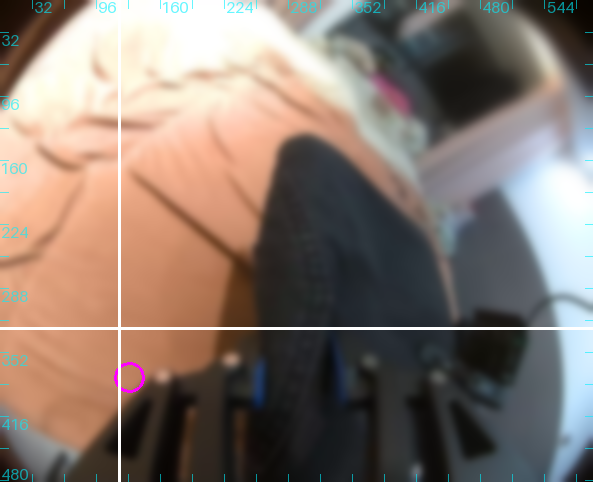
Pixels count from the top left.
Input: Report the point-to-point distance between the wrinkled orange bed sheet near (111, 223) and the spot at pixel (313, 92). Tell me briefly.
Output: approx 0.81m
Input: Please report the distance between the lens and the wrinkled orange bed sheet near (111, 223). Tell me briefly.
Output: It's about 0.17m away.
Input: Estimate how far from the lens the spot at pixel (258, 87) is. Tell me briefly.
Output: Roughly 0.47m.
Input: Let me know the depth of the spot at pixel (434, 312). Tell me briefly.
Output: The spot at pixel (434, 312) sits about 0.21m away.
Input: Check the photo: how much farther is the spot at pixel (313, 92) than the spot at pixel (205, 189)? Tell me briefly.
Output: Estimated 0.41m.
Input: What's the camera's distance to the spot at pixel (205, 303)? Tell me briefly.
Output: It's about 0.22m away.
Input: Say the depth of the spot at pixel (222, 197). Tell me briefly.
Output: It's 0.29m away.
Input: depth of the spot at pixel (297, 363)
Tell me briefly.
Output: Approximately 0.08m.
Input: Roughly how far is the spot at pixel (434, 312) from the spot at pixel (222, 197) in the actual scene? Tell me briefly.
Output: roughly 0.29m
